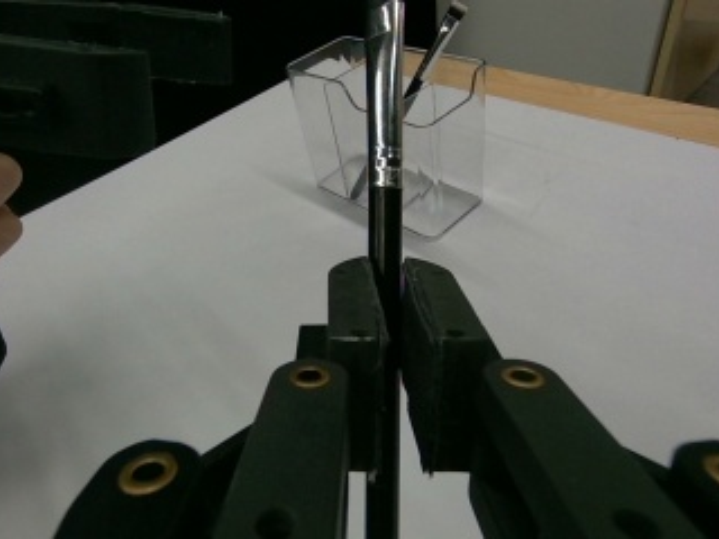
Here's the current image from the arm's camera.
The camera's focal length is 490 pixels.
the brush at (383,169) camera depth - 8.9 centimeters.
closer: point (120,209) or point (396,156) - Point (396,156).
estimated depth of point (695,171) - 34.3 centimeters.
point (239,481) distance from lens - 5.0 centimeters.
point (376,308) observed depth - 8.1 centimeters.
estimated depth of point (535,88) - 50.7 centimeters.
